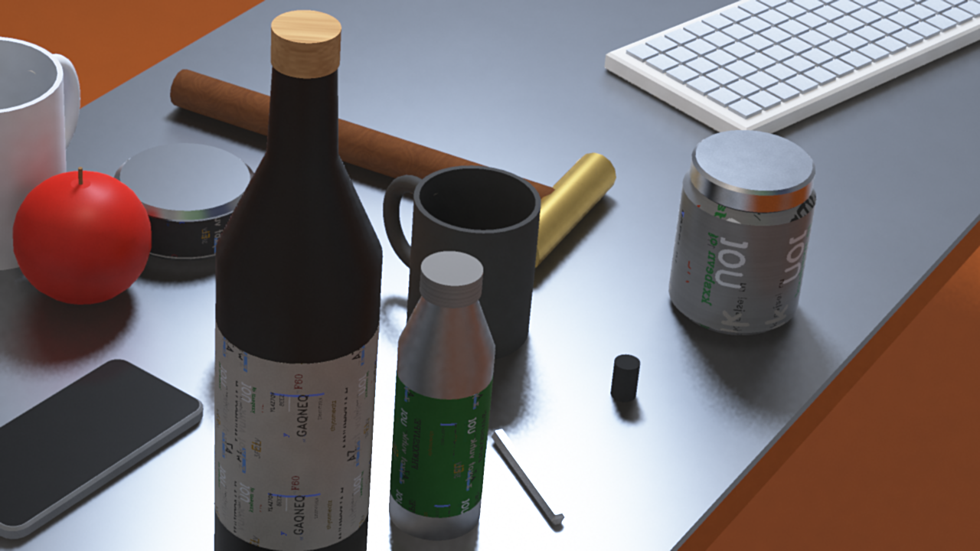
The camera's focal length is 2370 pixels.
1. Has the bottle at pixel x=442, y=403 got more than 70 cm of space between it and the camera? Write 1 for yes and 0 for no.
1
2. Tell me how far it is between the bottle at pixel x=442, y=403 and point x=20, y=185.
33 cm
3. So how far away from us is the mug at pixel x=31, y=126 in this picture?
134 cm
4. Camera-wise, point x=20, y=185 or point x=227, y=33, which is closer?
point x=20, y=185
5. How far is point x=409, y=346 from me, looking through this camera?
115 cm
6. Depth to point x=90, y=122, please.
152 cm
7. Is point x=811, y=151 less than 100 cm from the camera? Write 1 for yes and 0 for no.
0
